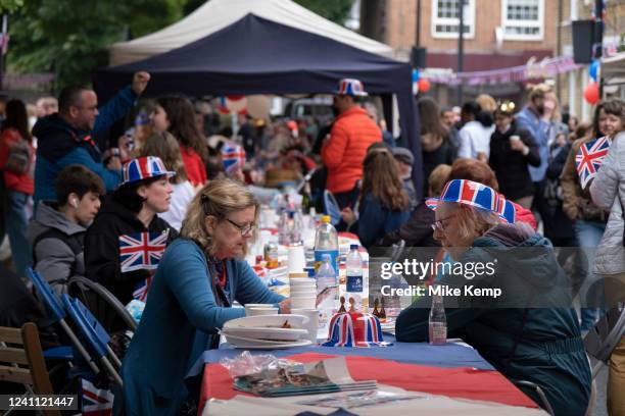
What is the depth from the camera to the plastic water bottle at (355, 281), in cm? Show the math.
Edges: (356, 243), (356, 309)
Real size parallel to the image plane ≈ 31.9 cm
Size in pixels = 309 − 243 = 66 px
Focal length ≈ 1230 px
Depth = focal length × real size / size in pixels = 1230 × 31.9 / 66 = 594.5 cm
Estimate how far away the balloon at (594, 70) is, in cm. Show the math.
Edges: (595, 59), (592, 80)
Real size parallel to the image plane ≈ 26.9 cm
Size in pixels = √((595 − 592)² + (80 − 59)²) = 21 px
Depth = focal length × real size / size in pixels = 1230 × 26.9 / 21 = 1575.6 cm
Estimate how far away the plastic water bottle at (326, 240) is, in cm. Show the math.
Edges: (323, 215), (338, 273)
Real size parallel to the image plane ≈ 35.0 cm
Size in pixels = √((338 − 323)² + (273 − 215)²) = 60 px
Depth = focal length × real size / size in pixels = 1230 × 35.0 / 60 = 717.5 cm
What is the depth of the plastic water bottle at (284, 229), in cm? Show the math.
Edges: (284, 209), (284, 245)
Real size parallel to the image plane ≈ 26.7 cm
Size in pixels = 245 − 209 = 36 px
Depth = focal length × real size / size in pixels = 1230 × 26.7 / 36 = 912.2 cm
